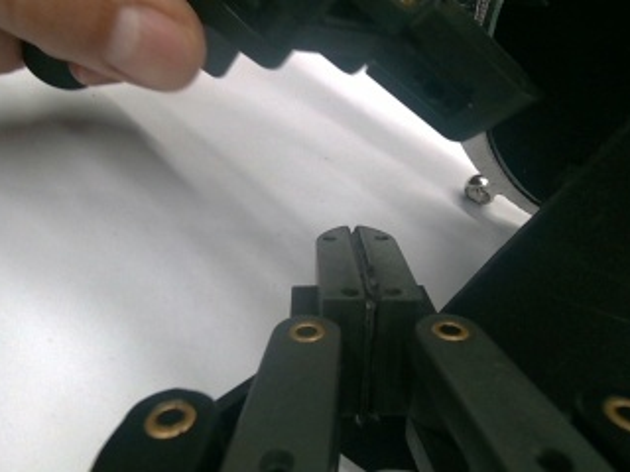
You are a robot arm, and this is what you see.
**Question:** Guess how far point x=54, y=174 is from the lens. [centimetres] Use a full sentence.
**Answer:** The estimated depth of point x=54, y=174 from the camera is 14.9 cm.

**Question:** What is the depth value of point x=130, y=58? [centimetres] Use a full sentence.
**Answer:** Along the camera's viewing axis, point x=130, y=58 is 7.7 cm out.

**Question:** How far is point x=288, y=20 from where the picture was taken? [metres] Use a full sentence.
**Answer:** The range from the camera to point x=288, y=20 is 0.080 m.

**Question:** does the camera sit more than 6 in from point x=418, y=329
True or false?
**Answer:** False.

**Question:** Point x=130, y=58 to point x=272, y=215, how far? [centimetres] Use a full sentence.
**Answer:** Going straight from point x=130, y=58 to point x=272, y=215 covers 8.1 cm.

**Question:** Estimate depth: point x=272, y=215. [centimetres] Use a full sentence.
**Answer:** Point x=272, y=215 is at a depth of 15.2 cm.

